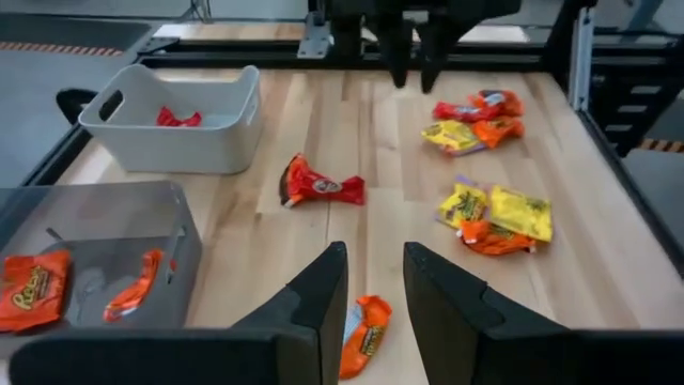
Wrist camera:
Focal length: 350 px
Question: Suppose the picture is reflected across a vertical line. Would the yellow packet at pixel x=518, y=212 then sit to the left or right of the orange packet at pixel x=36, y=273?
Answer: left

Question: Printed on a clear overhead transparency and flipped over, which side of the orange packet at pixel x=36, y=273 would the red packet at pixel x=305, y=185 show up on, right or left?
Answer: left

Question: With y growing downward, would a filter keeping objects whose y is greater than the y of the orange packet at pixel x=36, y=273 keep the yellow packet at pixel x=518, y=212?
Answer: no

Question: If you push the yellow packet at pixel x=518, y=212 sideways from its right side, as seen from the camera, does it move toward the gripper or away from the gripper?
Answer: toward the gripper

